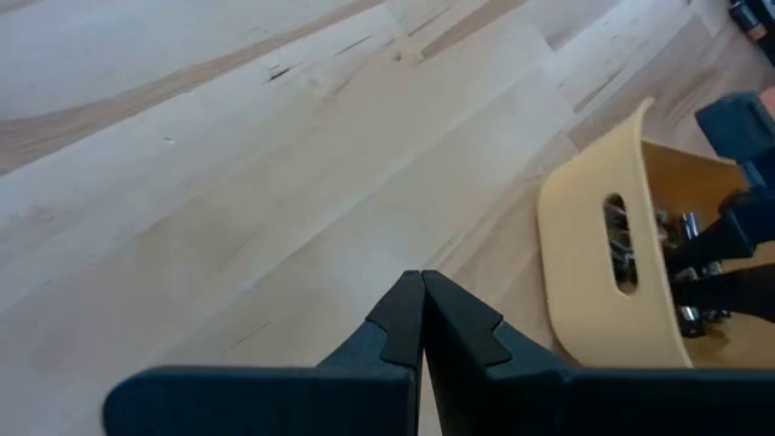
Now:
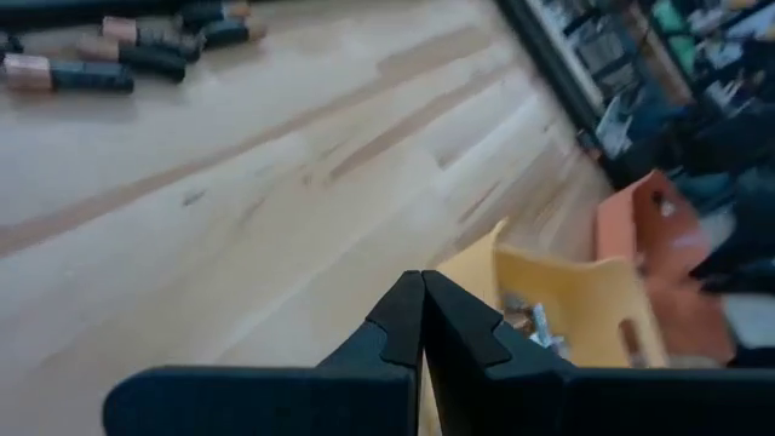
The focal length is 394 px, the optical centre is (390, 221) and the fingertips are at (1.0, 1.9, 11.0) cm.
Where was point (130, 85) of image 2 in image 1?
out of view
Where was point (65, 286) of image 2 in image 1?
[164, 157]
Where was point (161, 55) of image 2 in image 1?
out of view
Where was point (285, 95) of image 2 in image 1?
out of view
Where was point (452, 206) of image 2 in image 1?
[567, 91]
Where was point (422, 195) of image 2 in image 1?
[529, 78]
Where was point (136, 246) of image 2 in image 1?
[226, 121]
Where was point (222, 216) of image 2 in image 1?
[308, 94]
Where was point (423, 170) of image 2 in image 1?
[530, 49]
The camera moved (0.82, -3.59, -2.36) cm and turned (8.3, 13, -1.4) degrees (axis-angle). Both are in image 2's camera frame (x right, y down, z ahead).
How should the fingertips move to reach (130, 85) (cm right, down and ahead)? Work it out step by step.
In image 1: out of view, so can't triangulate
Depth by eye ≈ 20.4 cm
Right of the camera ≈ -13.7 cm
Down from the camera ≈ -7.1 cm
From the fingertips = (right, down, depth) - fingertips = (-13.7, -7.1, 20.4) - (1.0, 1.9, 11.0) = (-14.7, -9.0, 9.4) cm
Between the fingers? no
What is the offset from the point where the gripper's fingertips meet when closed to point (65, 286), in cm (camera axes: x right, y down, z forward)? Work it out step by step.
In image 1: (164, 157)
Lens distortion: small
Without the rotation = (164, 157) rotated by (-8.3, -13, 1.4) degrees = (31, 201)
Disparity in y = 201 - 286 = -85 px
Pixels from centre = 201 - 221 = -20 px
Depth = (focal length * move down - pixels from centre * move ahead) / disparity = (394 * (-3.59) - (-20) * (-2.36)) / (-85) = (-1414.46 - 47.2) / (-85) = -1461.66 / (-85) = 17.2 cm
Right of the camera ≈ -14.4 cm
Down from the camera ≈ 2.9 cm
From the fingertips = (right, down, depth) - fingertips = (-14.4, 2.9, 17.2) - (1.0, 1.9, 11.0) = (-15.4, 1.0, 6.2) cm
Between the fingers? no
